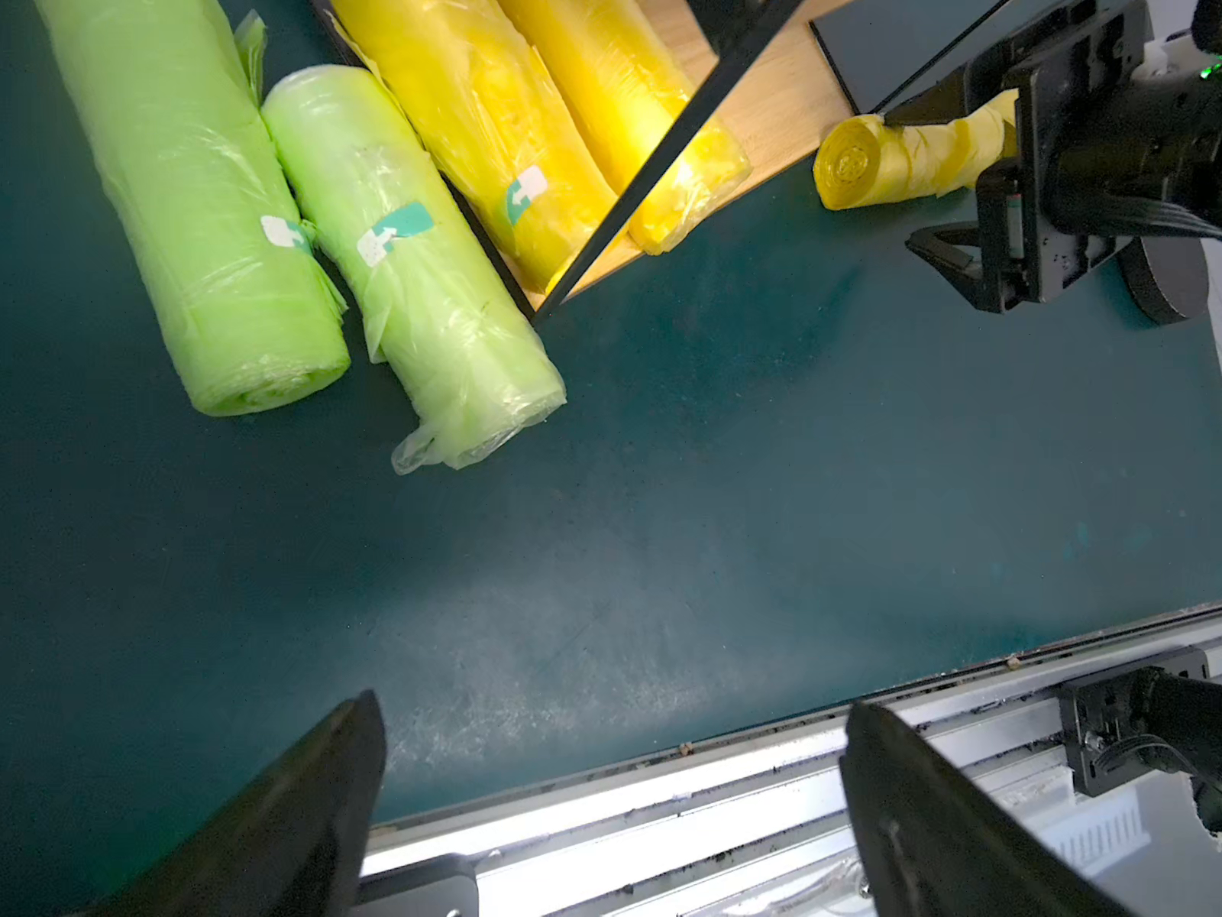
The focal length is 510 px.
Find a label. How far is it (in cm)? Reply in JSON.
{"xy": [406, 221], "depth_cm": 18.2}
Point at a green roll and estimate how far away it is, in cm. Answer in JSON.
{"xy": [249, 303], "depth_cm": 16.1}
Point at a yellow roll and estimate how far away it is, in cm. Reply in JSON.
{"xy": [625, 87], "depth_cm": 21.0}
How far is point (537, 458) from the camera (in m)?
0.241
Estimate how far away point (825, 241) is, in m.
0.332
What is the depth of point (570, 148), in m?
0.196
